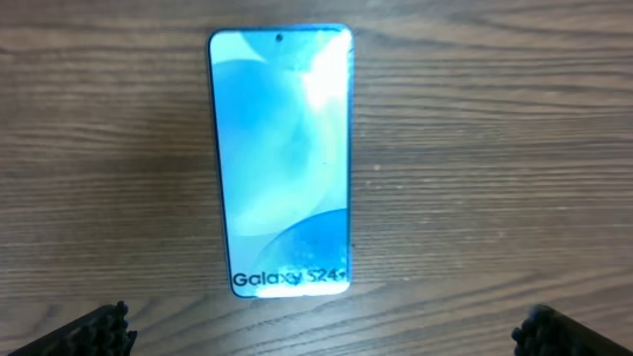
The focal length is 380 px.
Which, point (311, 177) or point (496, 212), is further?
point (496, 212)

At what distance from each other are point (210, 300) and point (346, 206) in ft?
0.355

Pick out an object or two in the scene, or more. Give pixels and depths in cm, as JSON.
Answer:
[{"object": "phone", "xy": [281, 160], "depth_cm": 21.7}]

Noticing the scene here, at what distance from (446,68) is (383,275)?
134mm

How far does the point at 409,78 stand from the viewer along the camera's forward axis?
22.1 centimetres

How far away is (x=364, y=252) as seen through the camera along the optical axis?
247mm

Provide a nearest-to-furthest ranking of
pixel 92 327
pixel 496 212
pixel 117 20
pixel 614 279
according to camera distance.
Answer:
pixel 92 327
pixel 117 20
pixel 496 212
pixel 614 279

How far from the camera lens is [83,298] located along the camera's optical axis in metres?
0.237

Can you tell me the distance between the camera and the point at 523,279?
0.868ft

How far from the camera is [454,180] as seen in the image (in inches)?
9.46

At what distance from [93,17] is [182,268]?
5.86 inches

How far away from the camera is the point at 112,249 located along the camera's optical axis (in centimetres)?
23.1

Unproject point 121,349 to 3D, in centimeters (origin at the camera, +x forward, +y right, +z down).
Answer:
(8.7, -4.6, 4.0)

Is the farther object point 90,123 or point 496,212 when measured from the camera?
point 496,212

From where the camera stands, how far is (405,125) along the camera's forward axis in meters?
0.228

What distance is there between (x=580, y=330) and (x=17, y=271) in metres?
0.283

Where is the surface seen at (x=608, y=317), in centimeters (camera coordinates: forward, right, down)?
(28.1, 21.7, 10.4)

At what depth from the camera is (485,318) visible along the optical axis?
27.0 cm
